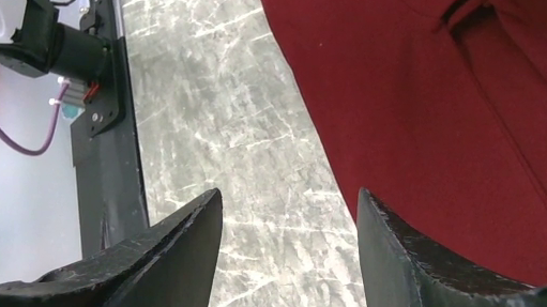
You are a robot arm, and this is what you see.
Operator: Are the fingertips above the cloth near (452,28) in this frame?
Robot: no
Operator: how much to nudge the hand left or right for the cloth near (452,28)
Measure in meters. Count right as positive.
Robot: +0.105
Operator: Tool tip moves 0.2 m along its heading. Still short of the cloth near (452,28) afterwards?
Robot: no
